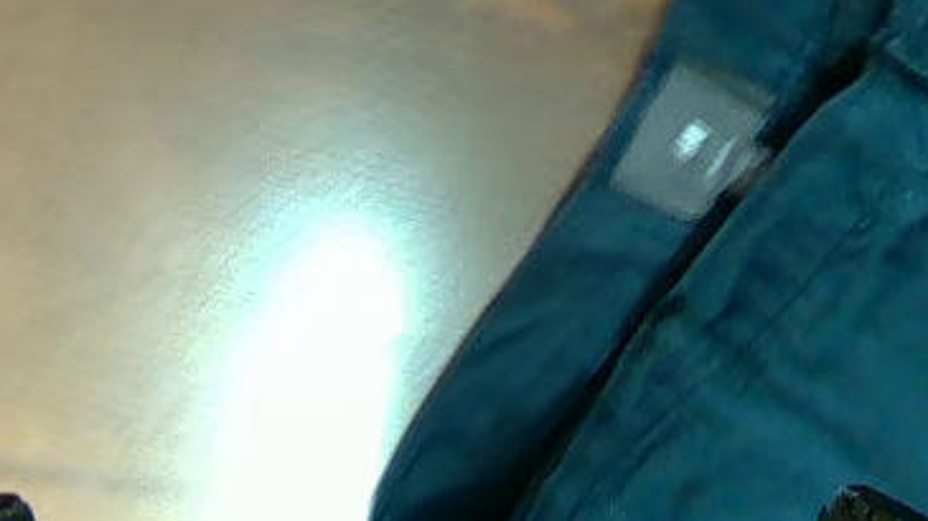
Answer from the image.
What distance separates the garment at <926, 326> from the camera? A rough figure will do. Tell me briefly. Relative to the camera, the garment at <926, 326> sits at a depth of 10 inches.
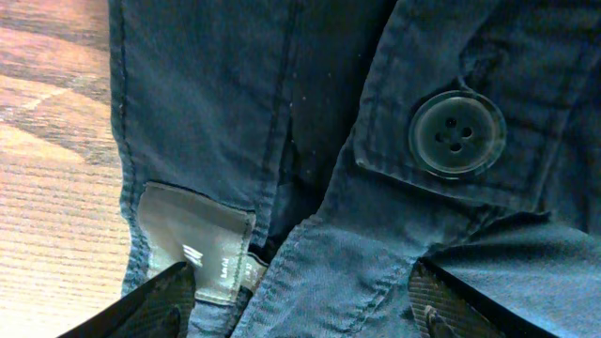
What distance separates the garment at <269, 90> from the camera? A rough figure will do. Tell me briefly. Relative to the camera, the garment at <269, 90> sits at a depth of 3 inches.
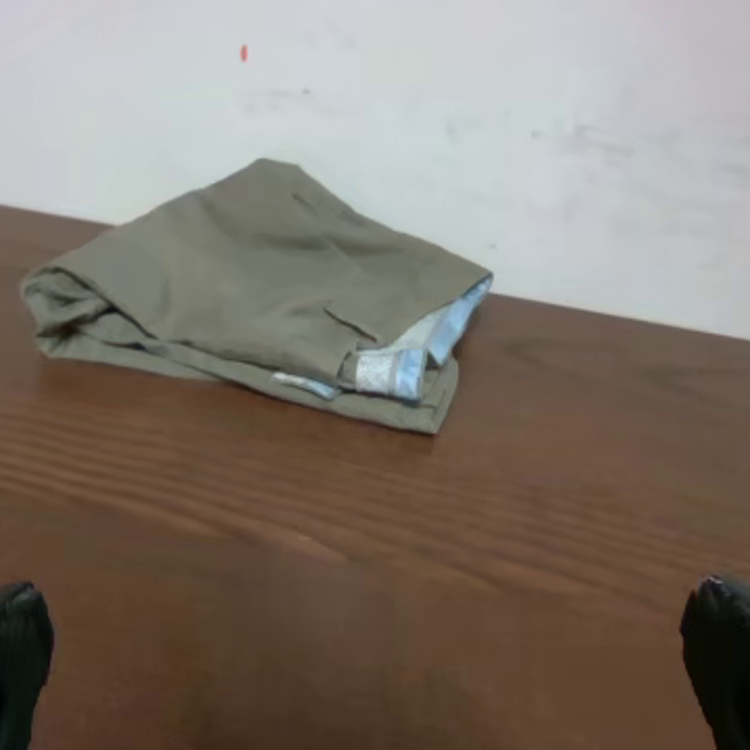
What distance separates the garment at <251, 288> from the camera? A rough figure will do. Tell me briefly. Relative to the camera, the garment at <251, 288> sits at a depth of 19 inches.
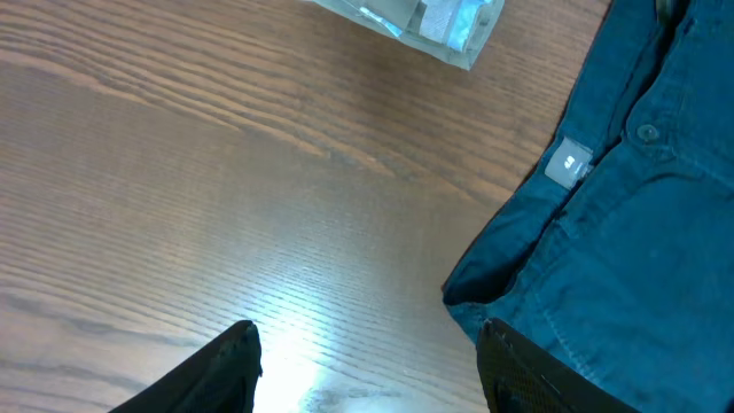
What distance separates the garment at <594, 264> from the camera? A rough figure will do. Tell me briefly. Relative to the camera, the garment at <594, 264> sits at a depth of 13 inches.
